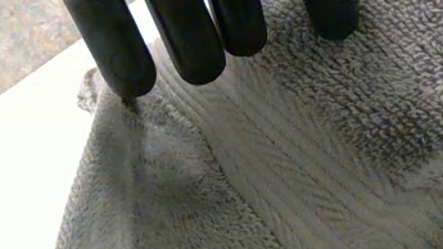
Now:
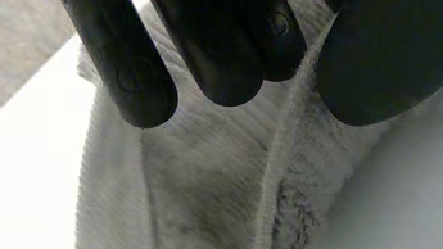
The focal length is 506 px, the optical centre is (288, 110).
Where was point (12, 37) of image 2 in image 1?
[38, 18]
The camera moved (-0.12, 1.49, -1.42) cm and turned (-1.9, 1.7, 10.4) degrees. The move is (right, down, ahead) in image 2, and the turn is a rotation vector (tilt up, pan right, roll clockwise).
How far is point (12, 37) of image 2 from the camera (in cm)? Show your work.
In image 1: (38, 18)
Lens distortion: small
Corrected for the turn = (38, 18) rotated by (1.9, -1.7, -10.4) degrees = (3, 48)
Shift in y = 48 - 37 = 11 px
Pixels from centre = 48 - 110 = -62 px
Depth = (focal length * move down - pixels from centre * move ahead) / shift = (506 * 1.49 - (-62) * (-1.42)) / 11 = (753.94 - 88.04) / 11 = 665.9 / 11 = 60.5 cm
